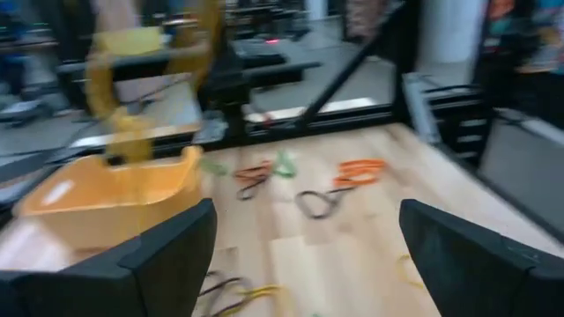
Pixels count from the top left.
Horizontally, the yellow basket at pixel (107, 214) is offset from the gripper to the left.
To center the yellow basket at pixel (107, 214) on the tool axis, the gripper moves 8.6 inches to the left and 4.6 inches down.
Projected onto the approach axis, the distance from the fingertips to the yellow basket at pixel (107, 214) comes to 7.6 inches.
